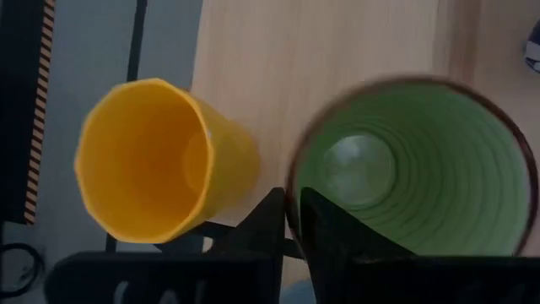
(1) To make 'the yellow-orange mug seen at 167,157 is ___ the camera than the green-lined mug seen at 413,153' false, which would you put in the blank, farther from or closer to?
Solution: closer to
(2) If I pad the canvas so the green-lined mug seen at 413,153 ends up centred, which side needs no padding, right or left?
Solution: left
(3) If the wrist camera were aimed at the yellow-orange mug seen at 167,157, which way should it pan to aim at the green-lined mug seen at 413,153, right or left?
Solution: right
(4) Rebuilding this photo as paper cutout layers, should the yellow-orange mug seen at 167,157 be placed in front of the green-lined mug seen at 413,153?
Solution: no
